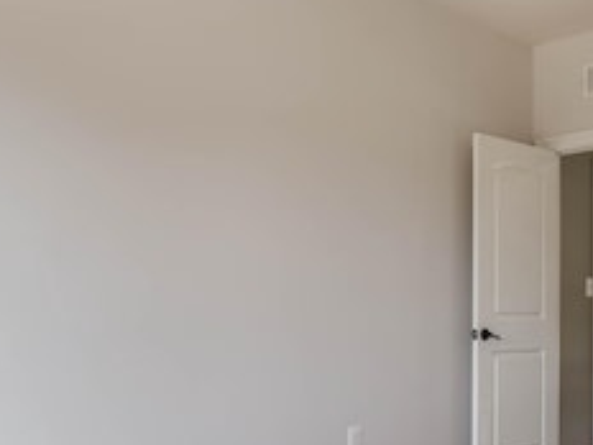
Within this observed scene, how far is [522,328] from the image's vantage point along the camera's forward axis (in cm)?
419

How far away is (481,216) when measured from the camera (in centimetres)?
403

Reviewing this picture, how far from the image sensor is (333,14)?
3.69 m

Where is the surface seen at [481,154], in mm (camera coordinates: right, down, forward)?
(968, -338, 4076)

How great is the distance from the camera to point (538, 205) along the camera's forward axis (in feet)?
14.3

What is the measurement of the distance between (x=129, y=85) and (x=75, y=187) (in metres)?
0.45

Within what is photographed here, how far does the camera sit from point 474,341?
394 centimetres

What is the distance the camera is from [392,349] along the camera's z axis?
3.71 meters

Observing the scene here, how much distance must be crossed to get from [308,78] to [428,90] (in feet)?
2.66

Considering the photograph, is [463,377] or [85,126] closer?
[85,126]

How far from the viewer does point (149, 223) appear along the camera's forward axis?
116 inches

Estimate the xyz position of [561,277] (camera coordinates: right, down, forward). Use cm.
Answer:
(168, 36, 488)

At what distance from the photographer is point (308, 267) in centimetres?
342

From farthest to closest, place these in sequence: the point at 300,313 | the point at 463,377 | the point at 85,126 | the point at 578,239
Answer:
1. the point at 578,239
2. the point at 463,377
3. the point at 300,313
4. the point at 85,126

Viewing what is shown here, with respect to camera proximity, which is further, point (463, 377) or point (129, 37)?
point (463, 377)

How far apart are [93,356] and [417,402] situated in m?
1.73

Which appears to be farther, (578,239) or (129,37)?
(578,239)

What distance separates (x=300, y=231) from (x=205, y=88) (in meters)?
0.72

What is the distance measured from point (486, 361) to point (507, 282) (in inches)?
17.8

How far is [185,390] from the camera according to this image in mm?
2978

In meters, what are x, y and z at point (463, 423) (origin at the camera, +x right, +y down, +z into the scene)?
(0.89, 1.06, 3.99)

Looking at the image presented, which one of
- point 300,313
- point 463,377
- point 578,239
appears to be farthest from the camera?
point 578,239

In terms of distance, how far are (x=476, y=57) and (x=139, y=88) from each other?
6.91 feet
